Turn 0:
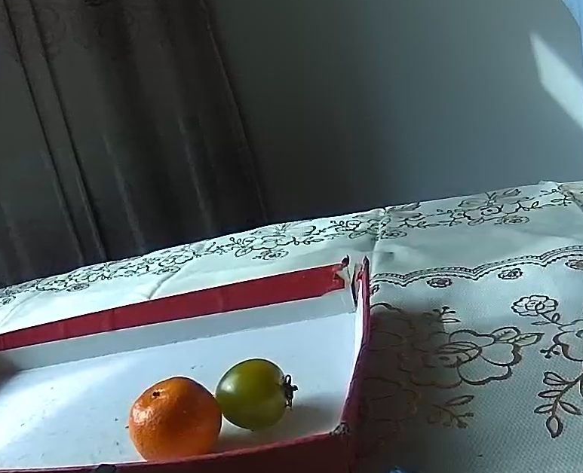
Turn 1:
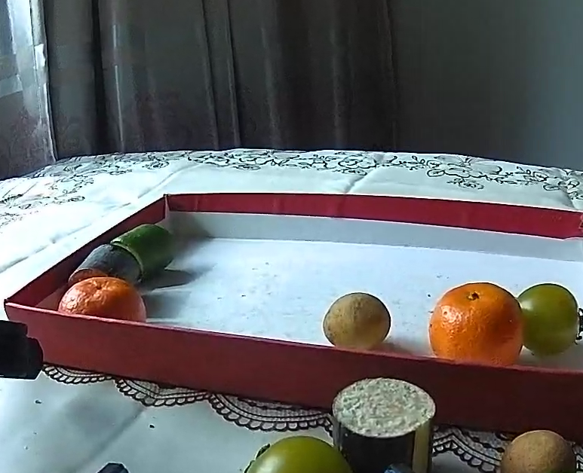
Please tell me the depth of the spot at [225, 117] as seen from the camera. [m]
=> Around 1.034 m
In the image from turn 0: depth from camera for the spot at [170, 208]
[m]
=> Around 1.283 m
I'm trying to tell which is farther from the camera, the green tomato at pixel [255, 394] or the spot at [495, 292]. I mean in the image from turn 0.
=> The spot at [495, 292]
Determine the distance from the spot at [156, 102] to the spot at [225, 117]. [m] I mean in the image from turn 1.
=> Around 0.150 m
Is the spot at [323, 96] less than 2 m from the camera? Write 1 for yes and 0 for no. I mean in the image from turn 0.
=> 1
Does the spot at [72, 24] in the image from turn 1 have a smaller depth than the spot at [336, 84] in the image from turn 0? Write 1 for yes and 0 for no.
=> 1
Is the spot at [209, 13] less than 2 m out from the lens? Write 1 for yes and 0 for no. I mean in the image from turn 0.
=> 1
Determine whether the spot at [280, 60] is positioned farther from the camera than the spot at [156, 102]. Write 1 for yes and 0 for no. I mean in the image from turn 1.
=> 1
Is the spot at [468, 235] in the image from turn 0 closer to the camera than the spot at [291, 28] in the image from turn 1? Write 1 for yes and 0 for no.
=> 1
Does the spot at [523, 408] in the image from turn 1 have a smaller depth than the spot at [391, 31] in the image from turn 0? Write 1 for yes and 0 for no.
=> 1
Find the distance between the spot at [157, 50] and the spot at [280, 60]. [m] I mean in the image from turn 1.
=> Around 0.269 m
